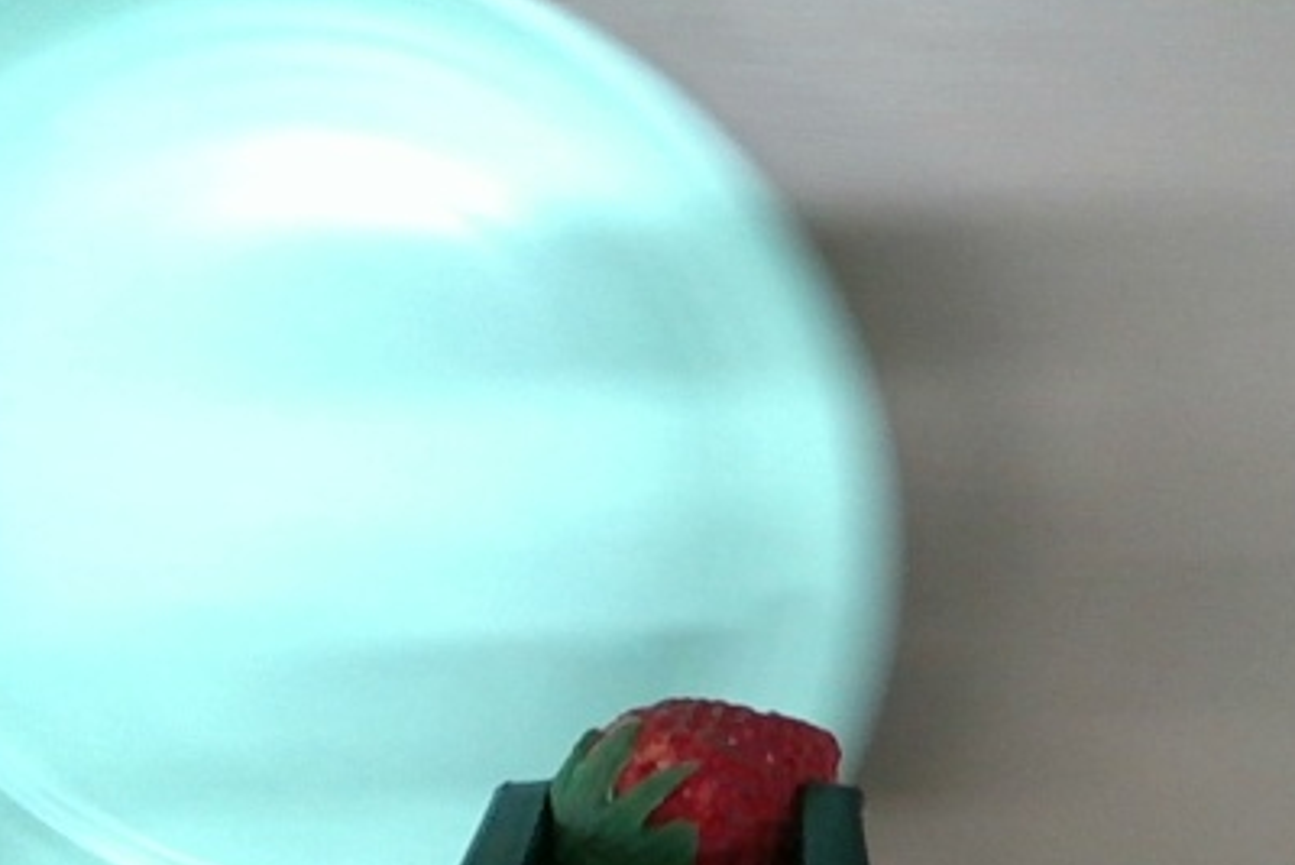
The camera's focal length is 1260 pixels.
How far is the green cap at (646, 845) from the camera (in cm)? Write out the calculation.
Actual size ≈ 1.7 cm
Endpoints: (557, 851), (696, 843)
Apparent size = √((696 - 557)² + (851 - 843)²) = 139 px
Depth = focal length · actual size / apparent size = 1260 · 1.7 / 139 = 15.4 cm
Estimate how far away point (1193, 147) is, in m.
0.22
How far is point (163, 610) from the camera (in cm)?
22.7
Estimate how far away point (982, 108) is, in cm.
21.9
